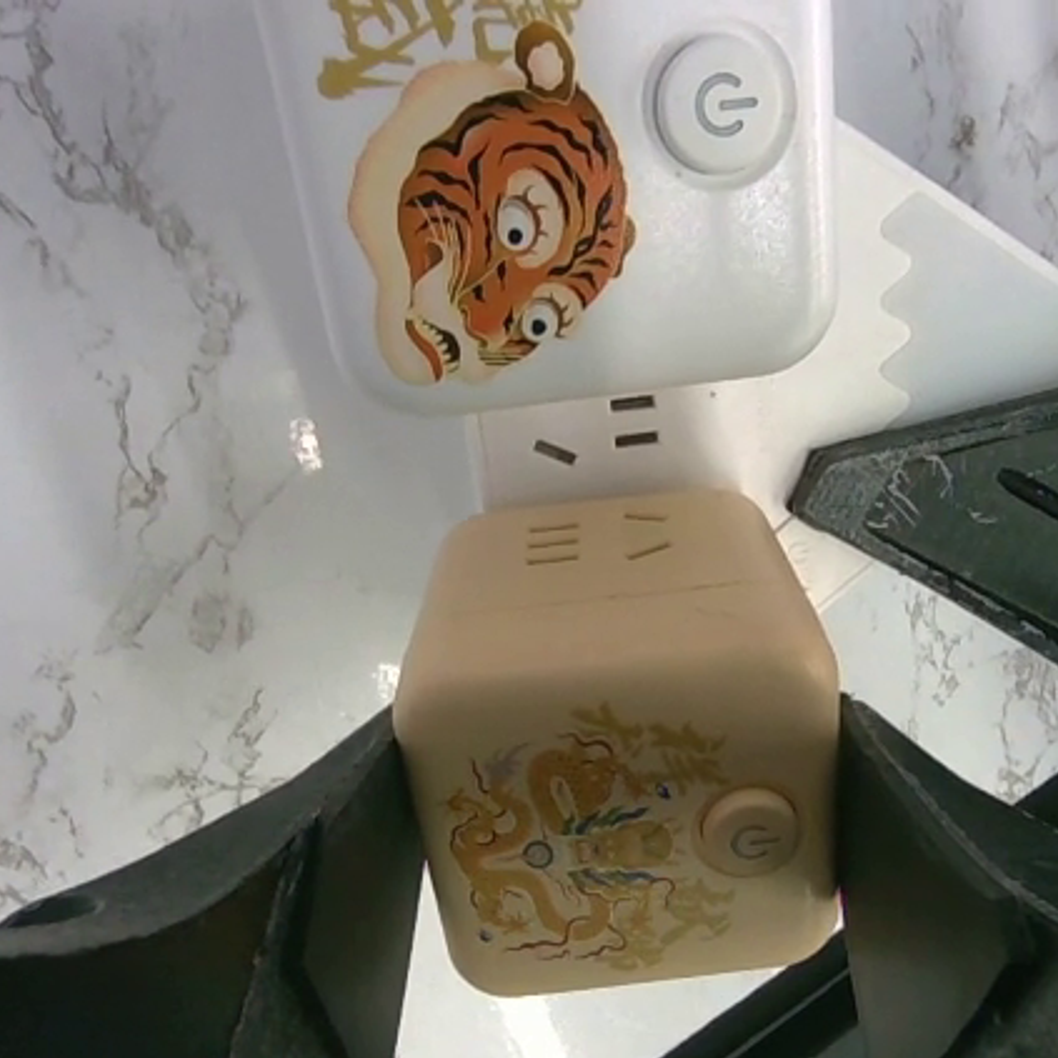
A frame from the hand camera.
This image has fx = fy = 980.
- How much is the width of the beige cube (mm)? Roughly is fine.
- Something like 54 millimeters.
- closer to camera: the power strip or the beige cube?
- Looks like the beige cube.
